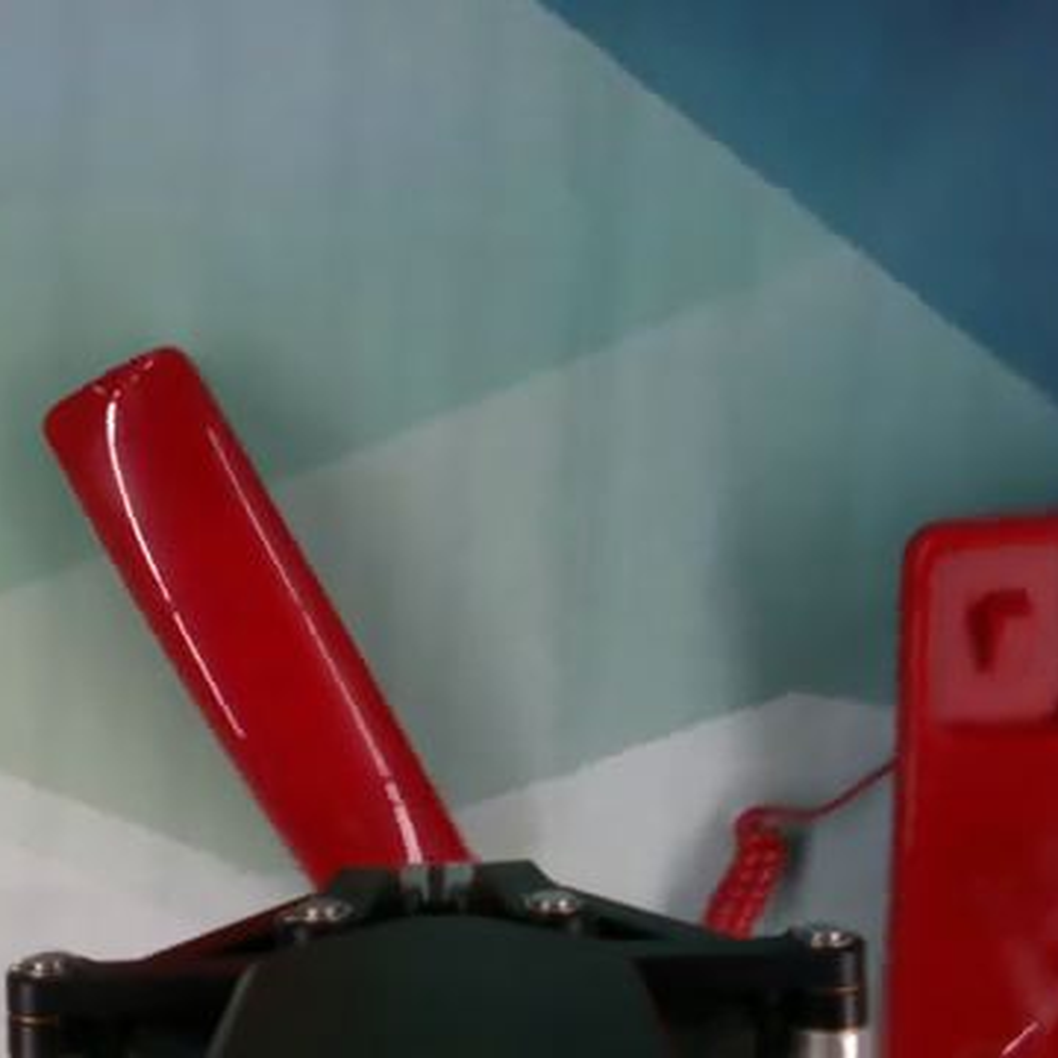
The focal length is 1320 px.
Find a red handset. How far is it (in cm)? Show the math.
Position in the image: (163, 480)
Opposite edges: (179, 678), (324, 594)
Apparent size = sqrt((324 - 179)^2 + (678 - 594)^2) = 168 px
Actual size ≈ 4.8 cm
Depth = focal length * actual size / apparent size = 1320 * 4.8 / 168 = 37.7 cm
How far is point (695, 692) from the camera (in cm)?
42.6
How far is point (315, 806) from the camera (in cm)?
38.1
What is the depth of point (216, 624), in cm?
37.7
